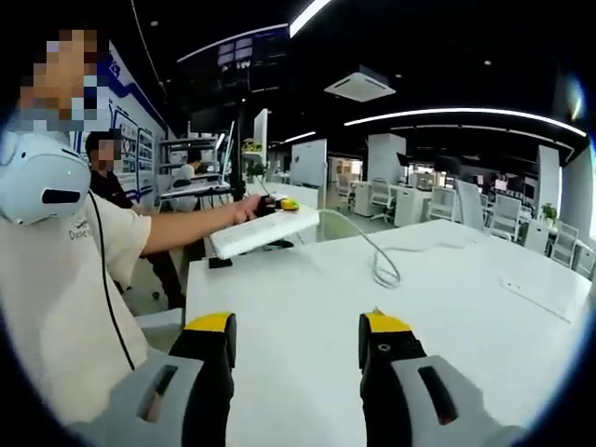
1. Pixel 205,145 is how far from the camera?
(a) 4.27 m
(b) 7.58 m
(a) 4.27 m
2. Pixel 257,179 is how far from the camera?
(a) 11.09 m
(b) 3.03 m
(c) 5.80 m
(b) 3.03 m
3. Pixel 318,356 is how far from the camera?
(a) 0.18 m
(b) 0.28 m
(a) 0.18 m
